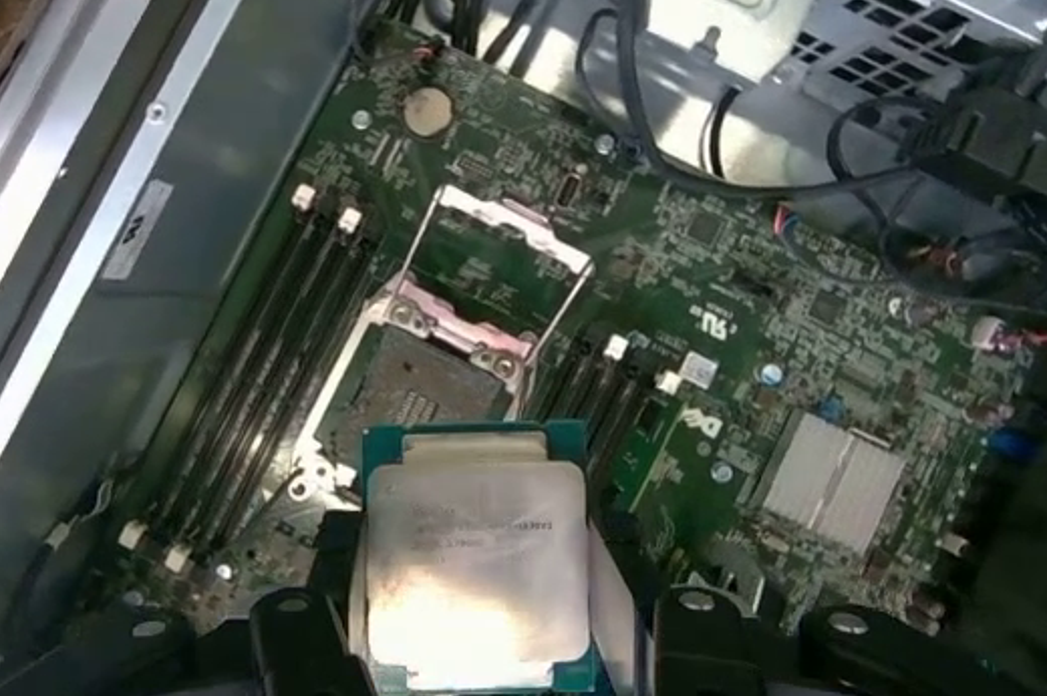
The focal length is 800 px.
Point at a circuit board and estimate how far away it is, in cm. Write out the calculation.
Position in the image: (731, 375)
Edges: (231, 286), (926, 624)
Apparent size = √((926 - 231)² + (624 - 286)²) = 773 px
Physical size ≈ 30.5 cm
Depth = focal length · physical size / apparent size = 800 · 30.5 / 773 = 31.6 cm
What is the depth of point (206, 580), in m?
0.32
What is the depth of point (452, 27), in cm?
34.6
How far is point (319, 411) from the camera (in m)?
0.32
